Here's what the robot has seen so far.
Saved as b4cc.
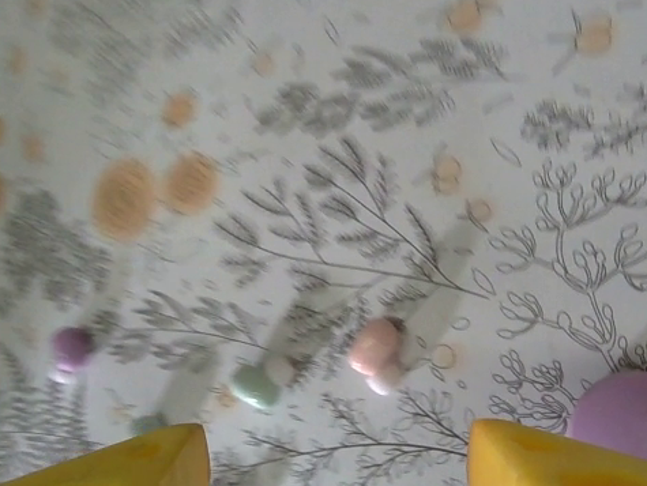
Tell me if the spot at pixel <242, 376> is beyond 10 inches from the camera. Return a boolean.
False

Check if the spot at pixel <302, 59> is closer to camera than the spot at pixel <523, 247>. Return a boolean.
False

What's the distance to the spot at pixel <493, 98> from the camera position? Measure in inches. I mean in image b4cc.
The depth is 7.7 inches.

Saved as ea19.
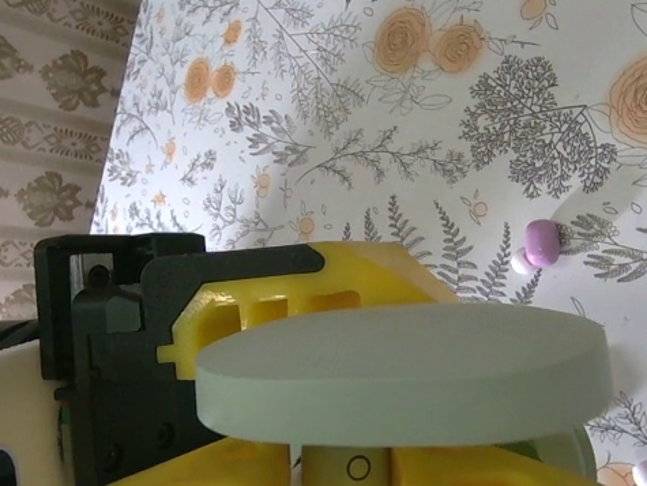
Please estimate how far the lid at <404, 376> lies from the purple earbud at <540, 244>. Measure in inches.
7.8 inches or so.

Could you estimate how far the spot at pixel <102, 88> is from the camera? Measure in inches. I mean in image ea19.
Estimated at 24.9 inches.

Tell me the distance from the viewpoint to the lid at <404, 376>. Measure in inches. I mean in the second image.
The lid at <404, 376> sits about 2.3 inches away.

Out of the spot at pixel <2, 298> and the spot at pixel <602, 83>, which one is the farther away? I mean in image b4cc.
The spot at pixel <2, 298> is deeper.

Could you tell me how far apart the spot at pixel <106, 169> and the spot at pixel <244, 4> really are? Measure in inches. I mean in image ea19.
Around 10.0 inches, point to point.

